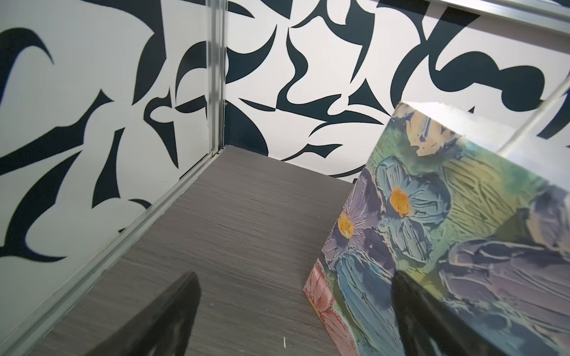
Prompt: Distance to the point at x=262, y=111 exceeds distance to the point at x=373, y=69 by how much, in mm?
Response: 97 millimetres

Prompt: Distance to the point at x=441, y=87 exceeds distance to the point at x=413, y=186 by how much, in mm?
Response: 305 millimetres

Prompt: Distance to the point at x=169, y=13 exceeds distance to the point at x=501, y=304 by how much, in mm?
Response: 226 millimetres

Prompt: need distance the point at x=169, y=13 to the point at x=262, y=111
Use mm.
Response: 265 millimetres

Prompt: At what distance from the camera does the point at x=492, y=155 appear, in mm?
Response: 100 millimetres

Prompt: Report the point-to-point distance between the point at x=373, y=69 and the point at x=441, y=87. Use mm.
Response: 158 millimetres

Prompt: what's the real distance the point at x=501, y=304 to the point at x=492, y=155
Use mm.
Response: 72 millimetres

